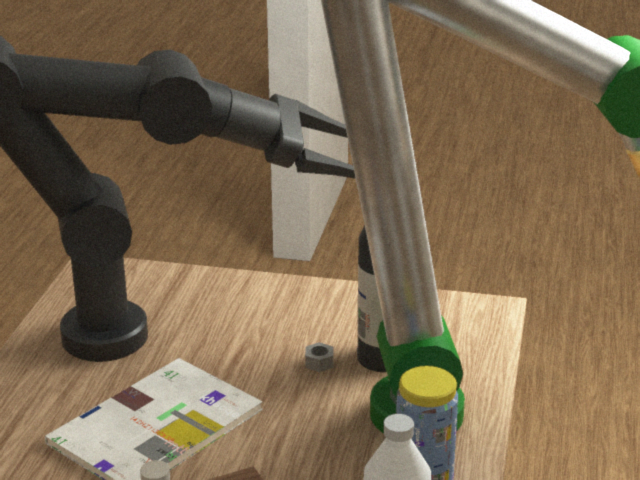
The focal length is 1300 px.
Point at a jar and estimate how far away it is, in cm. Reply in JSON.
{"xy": [431, 416], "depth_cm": 146.4}
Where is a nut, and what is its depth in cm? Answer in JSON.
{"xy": [319, 357], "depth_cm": 176.0}
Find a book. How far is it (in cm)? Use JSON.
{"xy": [154, 422], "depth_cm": 164.5}
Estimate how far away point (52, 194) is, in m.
1.682
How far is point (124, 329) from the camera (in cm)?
179.8
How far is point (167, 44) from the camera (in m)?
4.976
